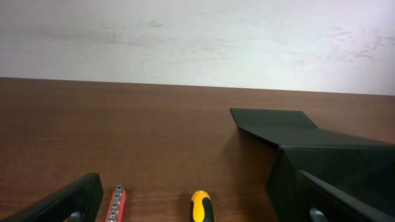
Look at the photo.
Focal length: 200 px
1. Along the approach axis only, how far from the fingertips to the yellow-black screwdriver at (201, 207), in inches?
Approx. 3.7 in
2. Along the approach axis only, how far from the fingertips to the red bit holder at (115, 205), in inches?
Approx. 3.9 in
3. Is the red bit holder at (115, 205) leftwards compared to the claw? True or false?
True
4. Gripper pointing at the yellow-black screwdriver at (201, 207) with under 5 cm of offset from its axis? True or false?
False
